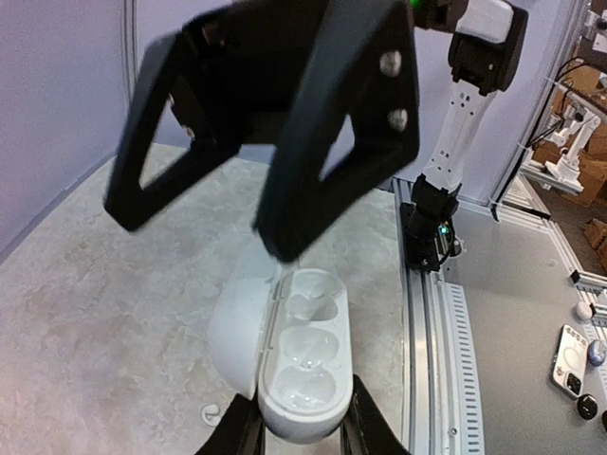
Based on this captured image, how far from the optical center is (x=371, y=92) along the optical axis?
0.312ft

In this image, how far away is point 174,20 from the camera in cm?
63.6

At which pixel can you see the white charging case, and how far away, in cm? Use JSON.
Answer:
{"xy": [303, 353], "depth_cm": 8.0}

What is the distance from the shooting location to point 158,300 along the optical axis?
0.440m

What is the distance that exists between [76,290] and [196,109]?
452 millimetres

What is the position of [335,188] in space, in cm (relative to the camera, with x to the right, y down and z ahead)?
(1.0, -1.0, 8.9)

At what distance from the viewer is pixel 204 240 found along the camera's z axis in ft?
1.800

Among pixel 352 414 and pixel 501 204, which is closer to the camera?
pixel 352 414

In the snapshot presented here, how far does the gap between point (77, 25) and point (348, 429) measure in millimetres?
794

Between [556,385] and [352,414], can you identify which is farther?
[556,385]

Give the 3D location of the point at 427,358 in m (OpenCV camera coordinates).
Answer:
(0.188, 0.202, 0.427)

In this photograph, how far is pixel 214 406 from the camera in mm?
336

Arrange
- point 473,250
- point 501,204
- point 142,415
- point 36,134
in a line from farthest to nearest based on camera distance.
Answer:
point 501,204, point 473,250, point 36,134, point 142,415

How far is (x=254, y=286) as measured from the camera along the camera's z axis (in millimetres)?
83

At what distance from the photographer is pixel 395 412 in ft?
1.176

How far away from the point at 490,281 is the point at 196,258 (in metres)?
0.562

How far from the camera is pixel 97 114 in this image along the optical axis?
2.152 ft

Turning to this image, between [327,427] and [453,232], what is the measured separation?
2.060 ft
